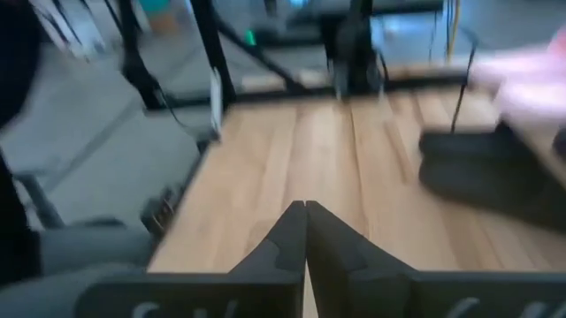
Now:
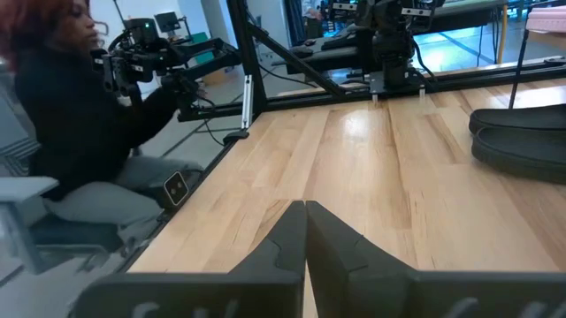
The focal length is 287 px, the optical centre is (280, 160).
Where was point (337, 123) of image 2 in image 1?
[305, 127]
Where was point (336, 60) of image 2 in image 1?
[299, 40]
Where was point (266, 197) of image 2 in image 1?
[247, 218]
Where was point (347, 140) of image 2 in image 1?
[315, 148]
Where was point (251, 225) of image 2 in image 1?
[237, 250]
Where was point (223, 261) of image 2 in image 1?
hidden
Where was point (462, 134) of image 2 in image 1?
[413, 150]
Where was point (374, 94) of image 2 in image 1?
[338, 93]
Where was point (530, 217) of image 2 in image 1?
[455, 241]
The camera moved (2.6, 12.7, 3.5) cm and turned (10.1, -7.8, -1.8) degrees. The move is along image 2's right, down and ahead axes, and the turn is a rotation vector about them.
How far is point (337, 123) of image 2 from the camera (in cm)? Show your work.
In image 1: (305, 127)
Lens distortion: small
Corrected for the turn = (305, 127) rotated by (-10.1, 7.8, 1.8) degrees = (345, 179)
Disparity in y = 179 − 123 = 56 px
Pixels from centre = 179 − 160 = 19 px
Depth = (focal length × move down − pixels from centre × move ahead) ÷ disparity = (287 × 12.7 − 19 × 3.5) ÷ 56 = (3644.9 − 66.5) ÷ 56 = 3578.4 ÷ 56 = 63.9 cm
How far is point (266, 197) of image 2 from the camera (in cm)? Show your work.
In image 1: (247, 218)
Lens distortion: small
Corrected for the turn = (247, 218) rotated by (-10.1, 7.8, 1.8) degrees = (283, 272)
Disparity in y = 272 − 197 = 75 px
Pixels from centre = 272 − 160 = 112 px
Depth = (focal length × move down − pixels from centre × move ahead) ÷ disparity = (287 × 12.7 − 112 × 3.5) ÷ 75 = (3644.9 − 392) ÷ 75 = 3252.9 ÷ 75 = 43.4 cm
